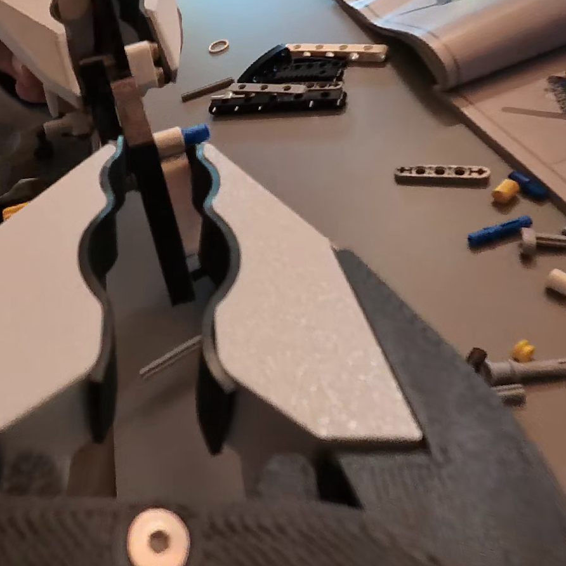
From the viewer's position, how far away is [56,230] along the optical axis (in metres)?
0.090

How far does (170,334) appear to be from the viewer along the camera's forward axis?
0.233 meters

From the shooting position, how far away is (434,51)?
0.270 meters

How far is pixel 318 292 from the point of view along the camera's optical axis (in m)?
0.089

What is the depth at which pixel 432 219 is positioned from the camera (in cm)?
24.5

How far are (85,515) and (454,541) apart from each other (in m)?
0.039

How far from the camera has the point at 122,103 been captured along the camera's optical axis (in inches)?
4.90

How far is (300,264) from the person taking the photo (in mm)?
94

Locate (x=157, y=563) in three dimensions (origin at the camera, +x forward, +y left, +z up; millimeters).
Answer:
(58, 14, -29)

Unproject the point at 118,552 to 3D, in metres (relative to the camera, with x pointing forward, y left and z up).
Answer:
(0.052, 0.017, -0.026)

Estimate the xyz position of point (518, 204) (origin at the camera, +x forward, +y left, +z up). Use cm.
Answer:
(24.3, -9.4, 3.6)

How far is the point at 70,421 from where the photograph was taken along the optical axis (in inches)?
2.71

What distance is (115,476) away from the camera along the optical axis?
0.674 ft
